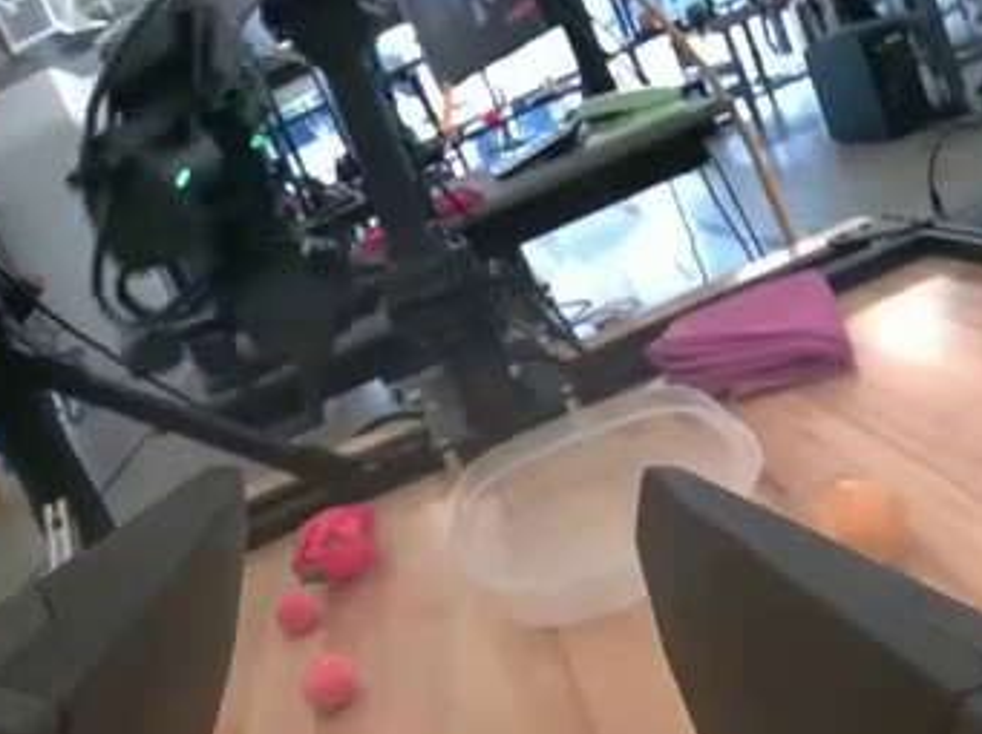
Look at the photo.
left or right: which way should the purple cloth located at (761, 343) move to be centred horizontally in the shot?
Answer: left
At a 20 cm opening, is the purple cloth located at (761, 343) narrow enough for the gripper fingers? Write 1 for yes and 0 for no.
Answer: 1
